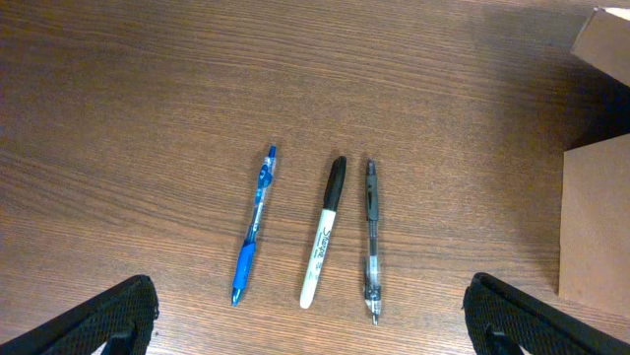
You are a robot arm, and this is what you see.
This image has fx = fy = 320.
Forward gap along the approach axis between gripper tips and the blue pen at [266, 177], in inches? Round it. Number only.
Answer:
7
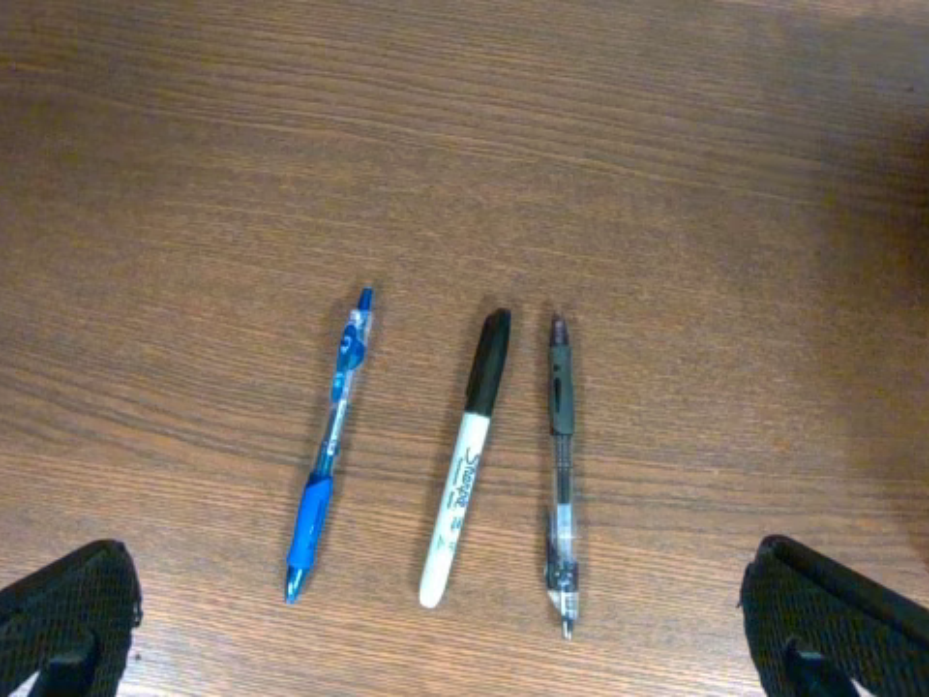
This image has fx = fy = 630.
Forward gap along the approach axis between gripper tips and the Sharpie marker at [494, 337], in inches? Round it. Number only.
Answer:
8
